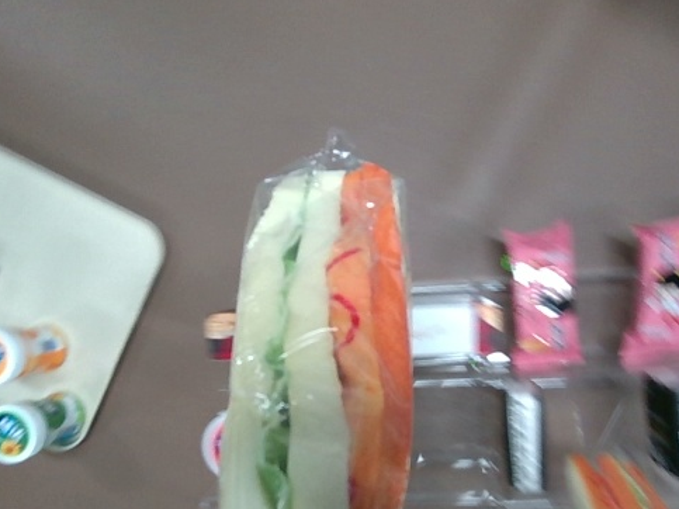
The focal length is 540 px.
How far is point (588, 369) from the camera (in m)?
0.532
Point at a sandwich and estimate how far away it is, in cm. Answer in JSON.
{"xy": [322, 390], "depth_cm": 10.3}
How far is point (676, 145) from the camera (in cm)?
51.4
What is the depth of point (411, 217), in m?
0.540
